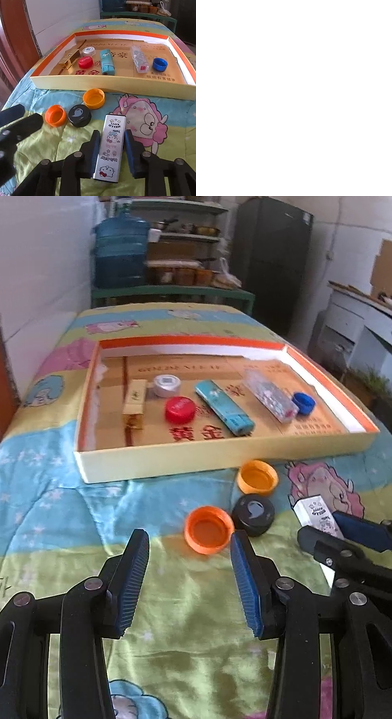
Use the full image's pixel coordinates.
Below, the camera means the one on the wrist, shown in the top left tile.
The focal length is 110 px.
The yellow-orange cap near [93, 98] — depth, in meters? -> 0.159 m
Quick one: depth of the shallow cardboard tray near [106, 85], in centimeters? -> 15.6 cm
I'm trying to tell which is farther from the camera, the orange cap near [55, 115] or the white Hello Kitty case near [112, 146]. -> the orange cap
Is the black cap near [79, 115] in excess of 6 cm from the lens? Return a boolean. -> true
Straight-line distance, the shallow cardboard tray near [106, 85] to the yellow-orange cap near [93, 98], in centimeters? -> 2.6 cm
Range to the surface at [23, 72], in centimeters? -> 27.5 cm
